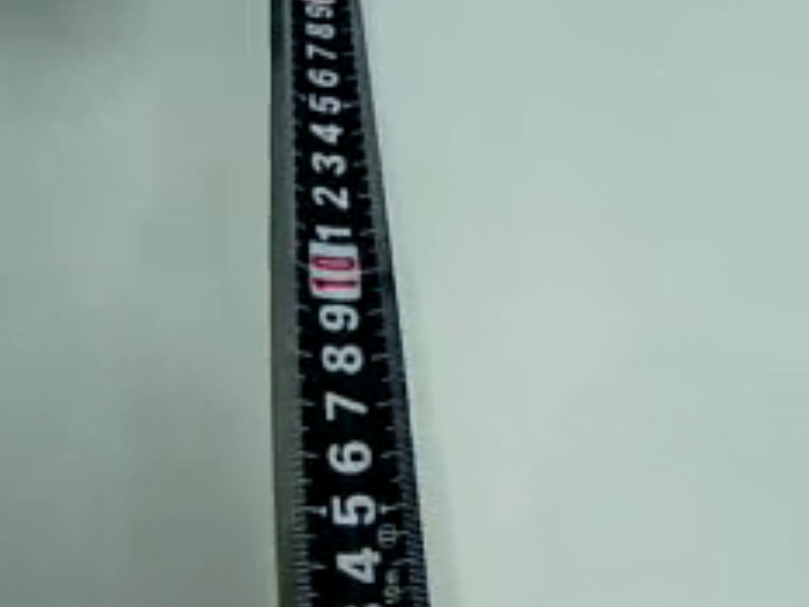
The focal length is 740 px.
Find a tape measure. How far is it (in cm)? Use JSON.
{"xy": [352, 546], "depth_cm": 12.6}
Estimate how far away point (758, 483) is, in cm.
14.3
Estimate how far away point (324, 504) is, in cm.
12.8
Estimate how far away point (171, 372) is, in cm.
15.5
